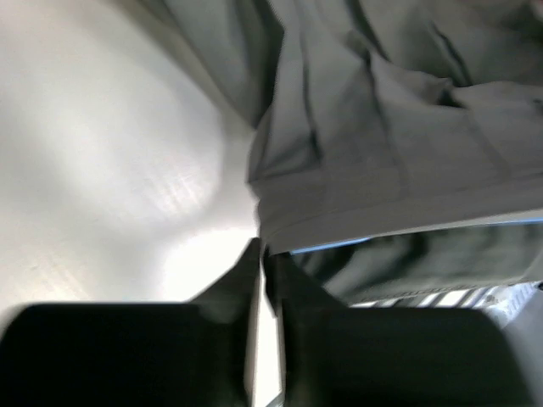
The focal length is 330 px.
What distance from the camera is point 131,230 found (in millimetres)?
237

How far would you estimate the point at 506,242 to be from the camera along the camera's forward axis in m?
0.17

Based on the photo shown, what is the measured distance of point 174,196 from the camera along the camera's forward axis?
24.9 cm

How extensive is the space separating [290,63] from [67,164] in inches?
6.61

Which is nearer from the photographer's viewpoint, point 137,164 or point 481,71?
point 137,164

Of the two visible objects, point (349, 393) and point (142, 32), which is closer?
point (349, 393)

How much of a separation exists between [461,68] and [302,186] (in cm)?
21.8

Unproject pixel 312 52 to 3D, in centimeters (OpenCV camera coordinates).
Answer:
(3.0, -11.5, 24.7)

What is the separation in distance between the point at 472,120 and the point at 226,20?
0.607ft

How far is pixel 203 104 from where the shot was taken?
0.26 meters

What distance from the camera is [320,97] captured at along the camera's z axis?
23.9cm

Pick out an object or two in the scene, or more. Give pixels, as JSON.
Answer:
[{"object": "blue wire", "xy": [332, 245]}]

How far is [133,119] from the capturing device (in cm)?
23.7

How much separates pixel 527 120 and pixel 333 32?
172mm

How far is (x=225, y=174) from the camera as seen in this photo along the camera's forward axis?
0.27m

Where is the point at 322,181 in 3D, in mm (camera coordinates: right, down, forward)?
(29, -15, 195)

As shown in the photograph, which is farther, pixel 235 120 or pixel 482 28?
pixel 482 28

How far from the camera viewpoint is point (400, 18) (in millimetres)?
316
